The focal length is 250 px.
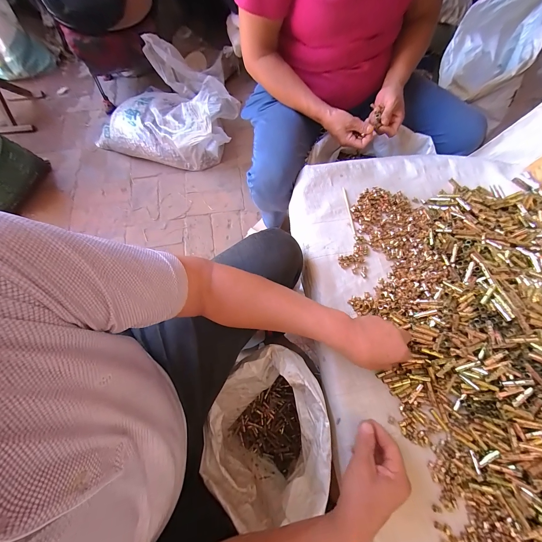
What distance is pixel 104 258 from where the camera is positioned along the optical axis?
0.795ft

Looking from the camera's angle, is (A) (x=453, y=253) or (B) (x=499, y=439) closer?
(B) (x=499, y=439)

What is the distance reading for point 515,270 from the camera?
47.7 centimetres

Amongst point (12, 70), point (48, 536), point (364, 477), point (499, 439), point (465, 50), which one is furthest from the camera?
point (12, 70)

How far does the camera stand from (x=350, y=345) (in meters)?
0.371

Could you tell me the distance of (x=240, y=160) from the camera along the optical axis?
43.07 inches

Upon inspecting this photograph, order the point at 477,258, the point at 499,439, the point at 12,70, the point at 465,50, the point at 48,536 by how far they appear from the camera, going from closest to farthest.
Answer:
the point at 48,536 → the point at 499,439 → the point at 477,258 → the point at 465,50 → the point at 12,70

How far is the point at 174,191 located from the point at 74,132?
21.24 inches

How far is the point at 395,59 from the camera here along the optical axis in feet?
2.118

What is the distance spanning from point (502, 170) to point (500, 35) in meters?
0.781

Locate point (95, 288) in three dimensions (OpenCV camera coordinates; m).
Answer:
(-0.157, 0.016, 0.227)

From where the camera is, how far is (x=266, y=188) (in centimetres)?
60.5

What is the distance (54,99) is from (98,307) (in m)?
1.472

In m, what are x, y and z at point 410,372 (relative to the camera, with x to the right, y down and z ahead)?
(0.250, 0.182, 0.455)

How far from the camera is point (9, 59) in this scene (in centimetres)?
108.0

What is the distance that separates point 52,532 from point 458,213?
0.753 m

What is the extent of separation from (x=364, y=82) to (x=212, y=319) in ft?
2.427

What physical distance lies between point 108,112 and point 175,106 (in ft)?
1.339

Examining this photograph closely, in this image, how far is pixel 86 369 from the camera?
0.229 m

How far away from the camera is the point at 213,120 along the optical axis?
1.085 meters

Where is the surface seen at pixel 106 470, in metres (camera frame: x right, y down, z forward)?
(-0.146, 0.177, 0.225)

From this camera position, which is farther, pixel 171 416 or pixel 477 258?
pixel 477 258

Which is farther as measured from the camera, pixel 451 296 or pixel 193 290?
pixel 451 296
